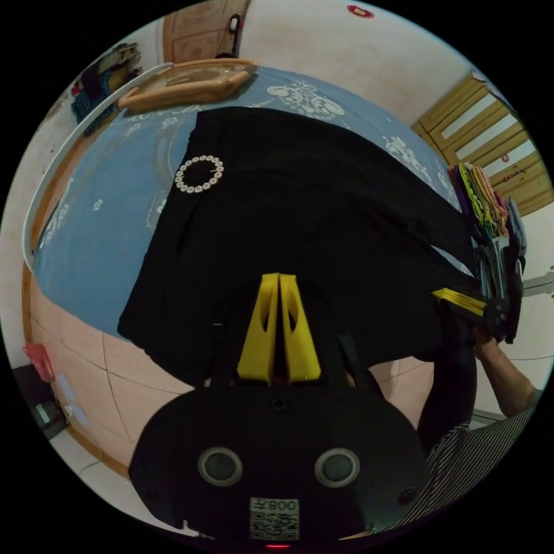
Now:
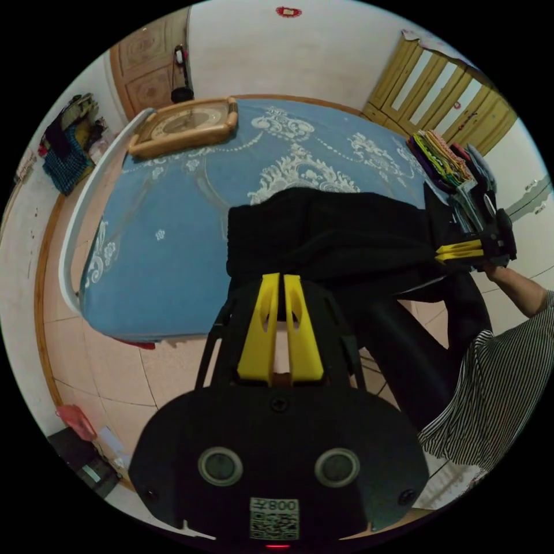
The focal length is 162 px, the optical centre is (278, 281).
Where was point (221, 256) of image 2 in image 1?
[135, 248]
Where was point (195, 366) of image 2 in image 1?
hidden
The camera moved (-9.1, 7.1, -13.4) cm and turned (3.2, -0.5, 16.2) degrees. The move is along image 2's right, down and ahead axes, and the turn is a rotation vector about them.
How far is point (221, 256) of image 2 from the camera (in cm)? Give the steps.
Match in image 1: (135, 248)
Lens distortion: too large to triangulate
Depth by eye ≈ 31.1 cm
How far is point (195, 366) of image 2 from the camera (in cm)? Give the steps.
Match in image 1: hidden, so can't triangulate
Depth by eye ≈ 75.2 cm
